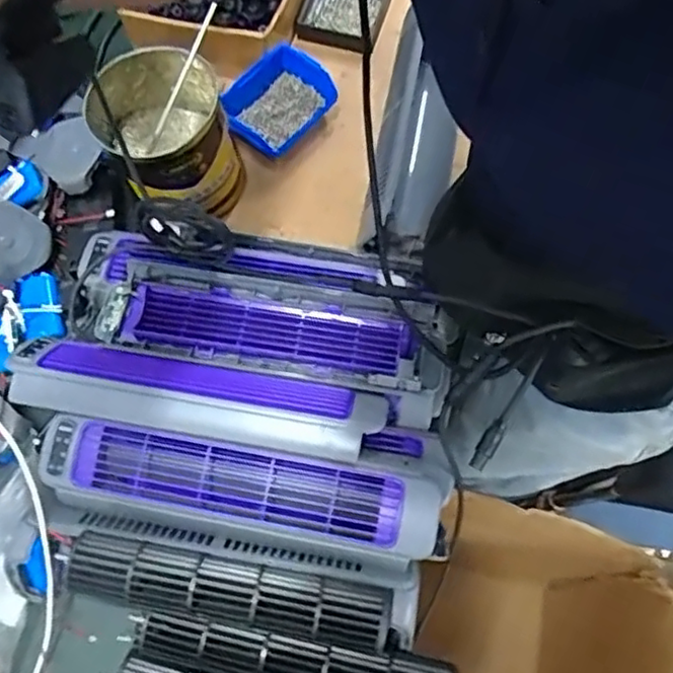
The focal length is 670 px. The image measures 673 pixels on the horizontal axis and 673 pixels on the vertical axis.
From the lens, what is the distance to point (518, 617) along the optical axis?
1170 millimetres

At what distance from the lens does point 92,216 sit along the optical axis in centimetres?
66.8

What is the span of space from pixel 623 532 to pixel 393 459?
892 mm

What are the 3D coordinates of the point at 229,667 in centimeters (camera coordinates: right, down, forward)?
(-7.4, 22.9, 46.5)

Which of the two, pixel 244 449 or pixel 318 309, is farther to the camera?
pixel 318 309

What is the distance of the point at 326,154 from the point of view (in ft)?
2.362

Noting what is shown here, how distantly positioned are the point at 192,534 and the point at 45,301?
0.937 ft

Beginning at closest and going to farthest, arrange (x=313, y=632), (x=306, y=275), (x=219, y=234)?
(x=313, y=632) → (x=219, y=234) → (x=306, y=275)

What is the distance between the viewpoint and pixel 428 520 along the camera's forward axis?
48.2 centimetres

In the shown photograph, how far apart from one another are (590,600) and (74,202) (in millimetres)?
830

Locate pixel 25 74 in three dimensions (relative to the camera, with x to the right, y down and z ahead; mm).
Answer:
(-132, -111, 285)

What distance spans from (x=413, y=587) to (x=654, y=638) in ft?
1.361

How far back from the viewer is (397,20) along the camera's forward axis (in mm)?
780

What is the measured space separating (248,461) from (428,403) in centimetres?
15.8

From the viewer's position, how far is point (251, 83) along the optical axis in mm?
714

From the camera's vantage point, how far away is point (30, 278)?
65.3 cm

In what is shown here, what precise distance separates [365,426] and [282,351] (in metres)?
0.110

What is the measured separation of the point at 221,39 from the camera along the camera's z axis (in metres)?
0.669

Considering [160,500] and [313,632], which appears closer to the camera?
[313,632]

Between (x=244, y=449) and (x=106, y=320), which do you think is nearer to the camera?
(x=244, y=449)

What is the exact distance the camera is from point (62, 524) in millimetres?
518

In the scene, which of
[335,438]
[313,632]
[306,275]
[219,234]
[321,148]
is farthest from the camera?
[321,148]

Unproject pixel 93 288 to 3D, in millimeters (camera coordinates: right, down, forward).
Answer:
(-225, -45, 622)
